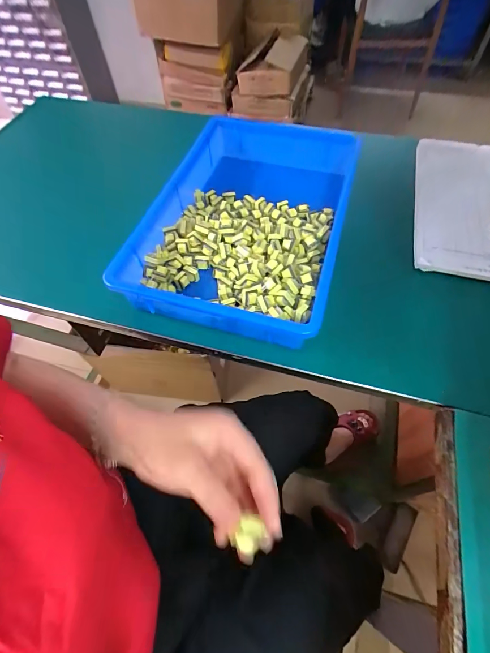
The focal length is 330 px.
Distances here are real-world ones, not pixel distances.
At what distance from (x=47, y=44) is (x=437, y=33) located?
1.748 m

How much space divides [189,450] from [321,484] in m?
0.827

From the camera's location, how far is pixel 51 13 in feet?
4.739

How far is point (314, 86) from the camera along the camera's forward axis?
1.846m

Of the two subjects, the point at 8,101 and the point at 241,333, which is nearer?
the point at 241,333

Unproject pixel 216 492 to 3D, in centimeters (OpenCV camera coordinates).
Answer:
(-1.9, 11.2, 22.6)

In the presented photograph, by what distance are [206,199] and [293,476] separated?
0.770m

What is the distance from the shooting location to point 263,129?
53.8 centimetres

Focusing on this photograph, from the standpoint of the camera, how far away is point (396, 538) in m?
0.825

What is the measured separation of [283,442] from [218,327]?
0.505 m

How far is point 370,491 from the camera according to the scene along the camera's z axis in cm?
89.6

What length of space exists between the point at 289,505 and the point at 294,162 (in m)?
0.834

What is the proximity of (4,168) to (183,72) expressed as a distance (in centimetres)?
95.0

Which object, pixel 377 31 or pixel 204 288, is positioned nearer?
pixel 204 288

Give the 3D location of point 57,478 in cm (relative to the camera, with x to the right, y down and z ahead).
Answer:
(-11.9, 9.7, 21.2)

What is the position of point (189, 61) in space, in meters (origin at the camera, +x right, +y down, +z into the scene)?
(-0.259, -1.230, 1.547)

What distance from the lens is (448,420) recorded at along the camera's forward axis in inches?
12.91

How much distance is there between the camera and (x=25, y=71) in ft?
5.337

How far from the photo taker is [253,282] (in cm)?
39.8

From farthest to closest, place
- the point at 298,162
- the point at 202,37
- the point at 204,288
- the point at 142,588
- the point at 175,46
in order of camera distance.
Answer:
the point at 175,46
the point at 202,37
the point at 298,162
the point at 204,288
the point at 142,588

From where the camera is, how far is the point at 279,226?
439 mm

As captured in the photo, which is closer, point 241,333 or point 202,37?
point 241,333

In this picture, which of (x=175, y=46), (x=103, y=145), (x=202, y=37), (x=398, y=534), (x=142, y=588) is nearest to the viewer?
(x=142, y=588)
